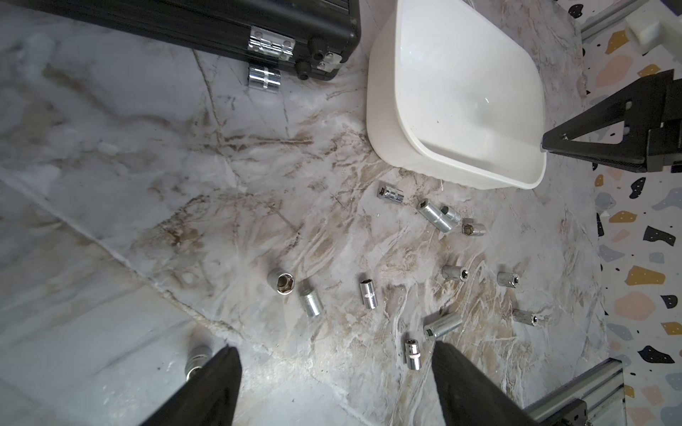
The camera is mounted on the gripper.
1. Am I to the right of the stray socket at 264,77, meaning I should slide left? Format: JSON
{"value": true}
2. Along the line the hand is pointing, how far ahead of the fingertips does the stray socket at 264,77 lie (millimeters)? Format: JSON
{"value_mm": 167}
